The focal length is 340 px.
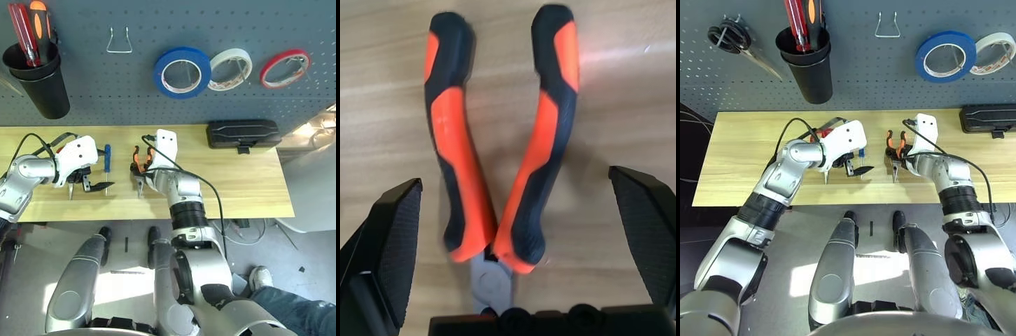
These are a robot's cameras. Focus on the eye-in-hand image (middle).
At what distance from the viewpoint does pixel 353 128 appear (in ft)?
0.55

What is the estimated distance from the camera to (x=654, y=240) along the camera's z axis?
0.10 meters

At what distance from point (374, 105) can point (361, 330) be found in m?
0.11

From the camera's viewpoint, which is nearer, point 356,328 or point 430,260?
point 356,328

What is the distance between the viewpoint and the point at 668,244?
8.7cm

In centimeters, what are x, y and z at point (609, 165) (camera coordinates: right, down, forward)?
(4.1, -0.1, 14.1)

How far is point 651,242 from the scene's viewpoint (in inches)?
3.83

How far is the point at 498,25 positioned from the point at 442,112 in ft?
0.15

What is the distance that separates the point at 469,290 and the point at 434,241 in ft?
0.09

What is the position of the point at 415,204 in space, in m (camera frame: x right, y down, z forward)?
(-0.032, 0.013, 0.119)

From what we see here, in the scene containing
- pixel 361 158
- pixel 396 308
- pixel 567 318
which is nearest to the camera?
pixel 567 318

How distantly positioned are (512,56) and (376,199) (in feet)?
0.31

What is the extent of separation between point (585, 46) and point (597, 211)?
0.221 ft

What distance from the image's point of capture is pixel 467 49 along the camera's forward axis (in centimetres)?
13.6

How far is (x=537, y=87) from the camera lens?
144 millimetres

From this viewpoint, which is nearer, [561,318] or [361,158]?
[561,318]

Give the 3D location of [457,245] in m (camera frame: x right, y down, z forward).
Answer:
(-0.021, 0.032, 0.141)

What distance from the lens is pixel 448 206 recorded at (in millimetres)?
160

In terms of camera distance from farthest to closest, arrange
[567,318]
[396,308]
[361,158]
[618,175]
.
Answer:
[361,158] → [618,175] → [396,308] → [567,318]

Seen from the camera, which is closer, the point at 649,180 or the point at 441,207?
the point at 649,180

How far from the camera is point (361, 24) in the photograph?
0.16 m

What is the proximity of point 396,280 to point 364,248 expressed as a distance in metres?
0.01

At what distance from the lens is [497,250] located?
0.14m
